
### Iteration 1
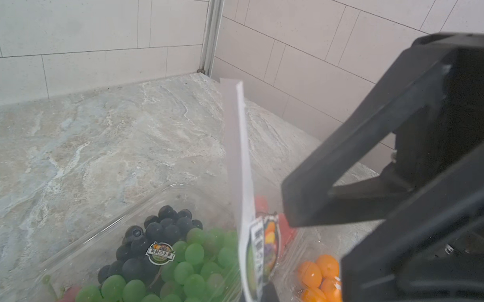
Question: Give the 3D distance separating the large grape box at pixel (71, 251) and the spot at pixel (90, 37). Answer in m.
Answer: 0.432 m


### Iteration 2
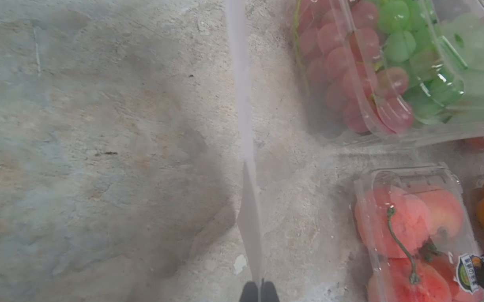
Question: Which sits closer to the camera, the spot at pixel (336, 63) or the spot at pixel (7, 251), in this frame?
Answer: The spot at pixel (7, 251)


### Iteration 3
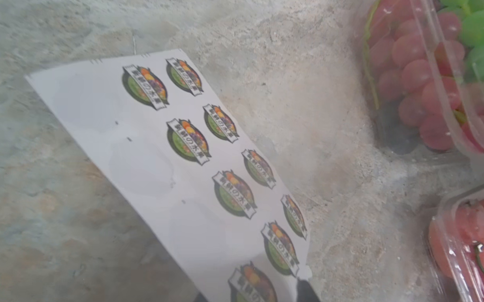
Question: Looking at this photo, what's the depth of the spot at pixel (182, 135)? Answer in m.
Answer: 0.107 m

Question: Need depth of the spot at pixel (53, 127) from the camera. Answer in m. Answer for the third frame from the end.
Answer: 0.469 m

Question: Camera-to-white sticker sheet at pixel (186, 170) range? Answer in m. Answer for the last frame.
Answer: 0.097 m

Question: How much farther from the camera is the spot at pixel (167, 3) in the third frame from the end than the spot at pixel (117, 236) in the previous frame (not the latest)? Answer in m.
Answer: 0.545 m

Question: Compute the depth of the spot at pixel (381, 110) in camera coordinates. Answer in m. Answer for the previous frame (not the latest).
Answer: 0.139 m

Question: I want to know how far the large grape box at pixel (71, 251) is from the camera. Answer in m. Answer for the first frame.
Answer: 0.316 m

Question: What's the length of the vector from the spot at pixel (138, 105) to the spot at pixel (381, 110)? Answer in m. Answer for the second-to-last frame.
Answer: 0.128 m

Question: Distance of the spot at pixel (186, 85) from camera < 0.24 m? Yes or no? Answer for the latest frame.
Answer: Yes

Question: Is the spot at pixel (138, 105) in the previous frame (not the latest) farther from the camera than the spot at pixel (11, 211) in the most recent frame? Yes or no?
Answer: Yes

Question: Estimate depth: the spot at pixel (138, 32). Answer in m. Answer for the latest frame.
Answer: 0.139 m

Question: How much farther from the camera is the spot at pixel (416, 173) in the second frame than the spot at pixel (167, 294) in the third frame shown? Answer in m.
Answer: 0.069 m

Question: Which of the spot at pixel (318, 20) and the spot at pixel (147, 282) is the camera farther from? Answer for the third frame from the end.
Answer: The spot at pixel (318, 20)

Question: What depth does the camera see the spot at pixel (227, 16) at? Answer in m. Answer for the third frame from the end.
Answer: 0.780 m

